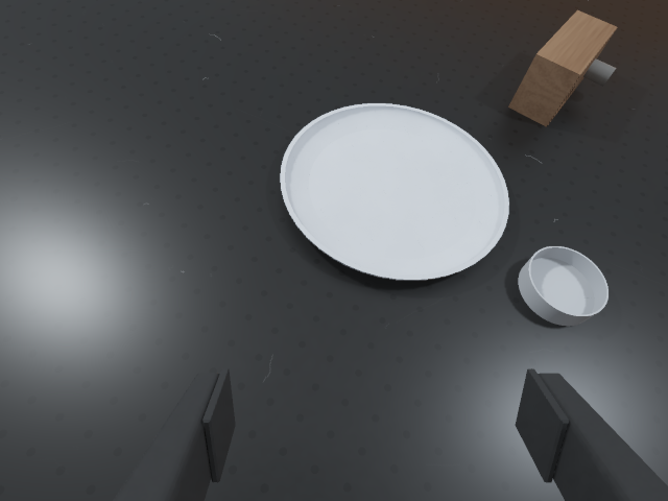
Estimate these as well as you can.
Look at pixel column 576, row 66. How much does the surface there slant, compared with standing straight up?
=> 89°.
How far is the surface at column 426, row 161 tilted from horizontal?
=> 0°.
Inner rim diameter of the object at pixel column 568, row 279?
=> 4.9 cm.
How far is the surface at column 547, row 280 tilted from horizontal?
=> 0°.
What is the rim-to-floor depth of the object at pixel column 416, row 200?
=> 1.0 cm.
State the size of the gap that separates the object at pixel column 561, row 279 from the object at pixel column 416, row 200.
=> 2.3 cm.
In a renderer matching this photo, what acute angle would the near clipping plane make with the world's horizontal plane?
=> 33°.
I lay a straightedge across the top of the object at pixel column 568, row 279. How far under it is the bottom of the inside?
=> 1.3 cm.
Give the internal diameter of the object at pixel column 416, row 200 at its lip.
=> 16.2 cm.
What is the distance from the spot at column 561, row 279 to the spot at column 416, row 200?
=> 11.2 cm.
